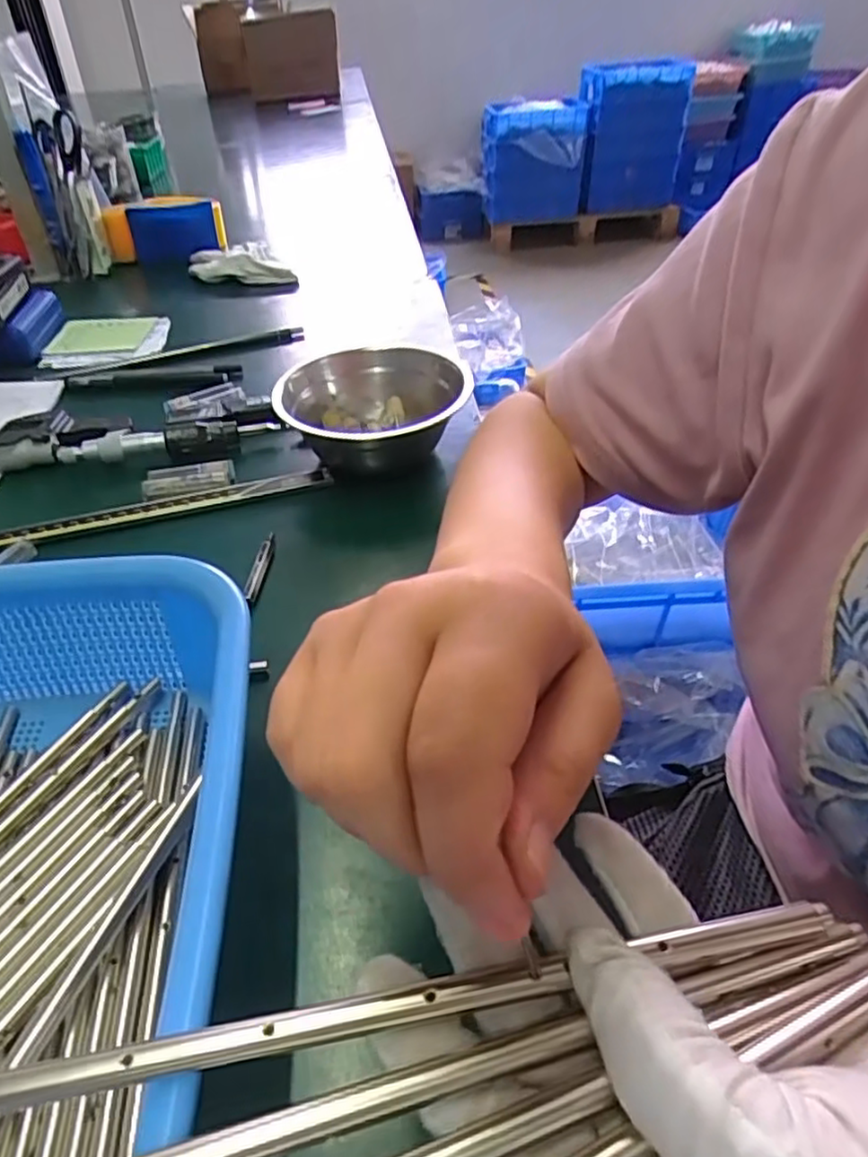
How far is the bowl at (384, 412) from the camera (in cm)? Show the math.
Edges: (270, 398), (469, 398)
True size ≈ 13.7 cm
Apparent size = 469 - 270 = 199 px
Focal length ≈ 680 px
Depth = focal length · true size / apparent size = 680 · 13.7 / 199 = 46.8 cm
